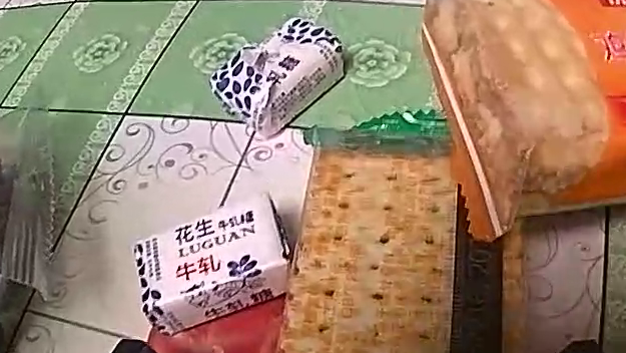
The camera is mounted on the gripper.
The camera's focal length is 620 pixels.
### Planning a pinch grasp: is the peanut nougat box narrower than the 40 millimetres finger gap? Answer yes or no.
Yes.

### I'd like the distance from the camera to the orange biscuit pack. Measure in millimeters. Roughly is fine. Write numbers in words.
One hundred eighteen millimetres.

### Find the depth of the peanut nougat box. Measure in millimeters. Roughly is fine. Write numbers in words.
One hundred twenty-seven millimetres.

